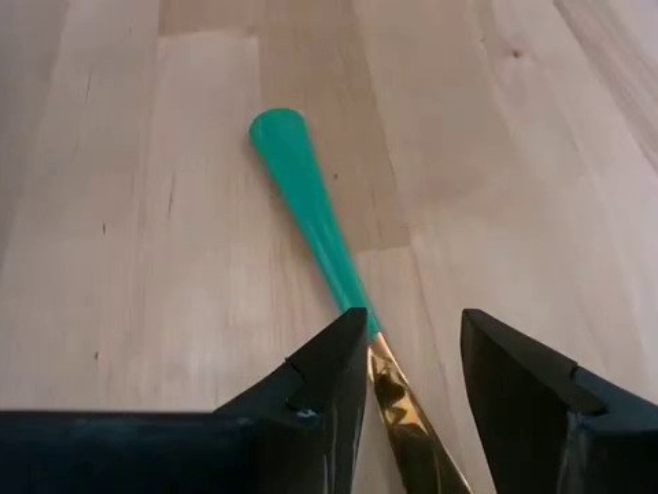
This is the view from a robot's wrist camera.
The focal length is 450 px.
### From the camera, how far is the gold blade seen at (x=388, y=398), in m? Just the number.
0.126

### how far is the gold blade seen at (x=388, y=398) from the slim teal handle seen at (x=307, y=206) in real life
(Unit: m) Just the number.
0.070

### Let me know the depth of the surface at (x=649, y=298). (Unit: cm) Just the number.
13.4

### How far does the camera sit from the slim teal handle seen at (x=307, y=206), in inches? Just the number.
6.2

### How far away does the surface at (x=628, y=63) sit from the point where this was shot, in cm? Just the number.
18.4

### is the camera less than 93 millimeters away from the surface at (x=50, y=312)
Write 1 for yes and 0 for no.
0

